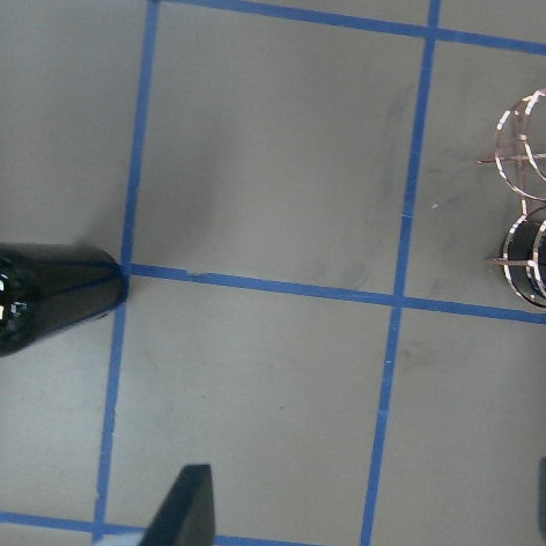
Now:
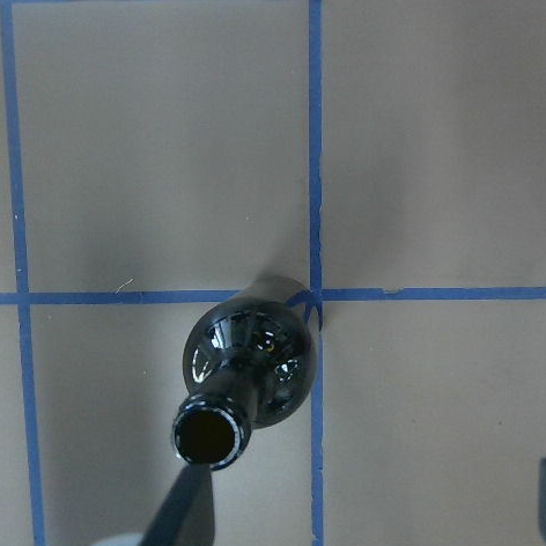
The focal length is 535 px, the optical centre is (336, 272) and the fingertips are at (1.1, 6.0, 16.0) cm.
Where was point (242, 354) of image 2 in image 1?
out of view
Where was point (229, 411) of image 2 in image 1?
out of view
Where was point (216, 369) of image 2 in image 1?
out of view
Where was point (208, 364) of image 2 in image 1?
out of view
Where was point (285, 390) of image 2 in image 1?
[14, 326]
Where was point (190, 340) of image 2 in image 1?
out of view
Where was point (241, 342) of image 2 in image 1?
out of view
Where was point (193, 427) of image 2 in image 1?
out of view
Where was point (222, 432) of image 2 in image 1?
out of view
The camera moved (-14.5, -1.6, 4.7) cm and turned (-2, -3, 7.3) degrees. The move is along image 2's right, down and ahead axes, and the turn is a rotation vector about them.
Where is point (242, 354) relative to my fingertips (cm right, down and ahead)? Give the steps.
Match in image 1: out of view, so can't triangulate
Estimated depth ≈ 26.0 cm
Right of the camera = (x - centre x) × depth / focal length = (242 - 336) × 26.0 / 535 = -4.6 cm
Down from the camera = (y - centre y) × depth / focal length = (354 - 272) × 26.0 / 535 = 4.0 cm
Offset = (right, down, depth) - fingertips = (-4.6, 4.0, 26.0) - (1.1, 6.0, 16.0) = (-5.7, -2.0, 10.0) cm
Between the fingers? no
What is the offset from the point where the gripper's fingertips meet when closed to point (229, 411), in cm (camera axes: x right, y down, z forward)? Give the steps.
Match in image 1: out of view, so can't triangulate
Estimated depth ≈ 19.2 cm
Right of the camera = (x - centre x) × depth / focal length = (229 - 336) × 19.2 / 535 = -3.8 cm
Down from the camera = (y - centre y) × depth / focal length = (411 - 272) × 19.2 / 535 = 5.0 cm
Offset = (right, down, depth) - fingertips = (-3.8, 5.0, 19.2) - (1.1, 6.0, 16.0) = (-4.9, -1.0, 3.2) cm
Between the fingers? no
